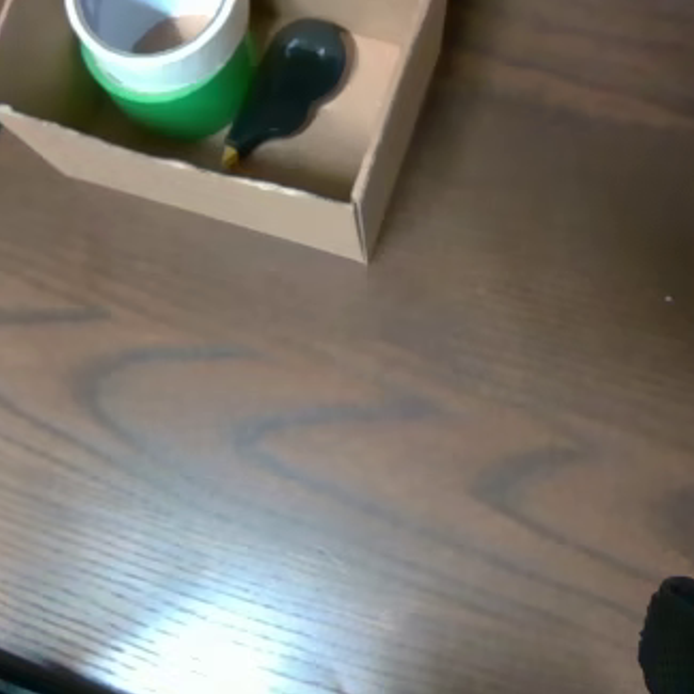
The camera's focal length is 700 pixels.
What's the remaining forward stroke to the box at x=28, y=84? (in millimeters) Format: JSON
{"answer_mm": 304}
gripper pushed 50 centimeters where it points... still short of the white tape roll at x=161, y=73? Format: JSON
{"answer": false}
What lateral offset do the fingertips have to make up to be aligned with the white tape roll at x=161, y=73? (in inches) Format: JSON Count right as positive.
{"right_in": -2.7}
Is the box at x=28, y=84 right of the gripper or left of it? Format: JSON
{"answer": "left"}
